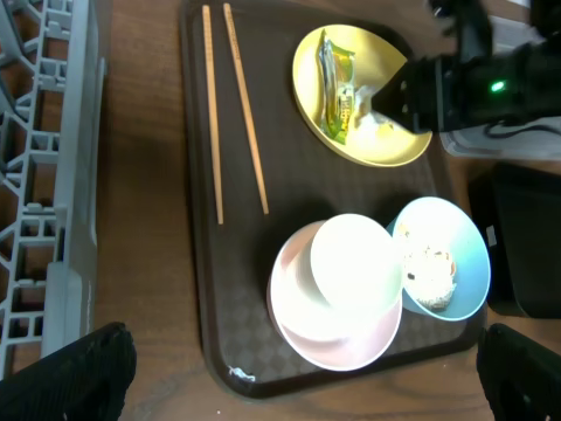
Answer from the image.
Operator: State whether the light blue bowl located at 431,216 lies to the right or left of the wooden chopstick located at 247,105 as seen in the image.
A: left B: right
Robot: B
Operator: To get to the light blue bowl located at 431,216, does the wooden chopstick located at 247,105 need to travel up or down in the frame?
A: down B: up
Robot: A
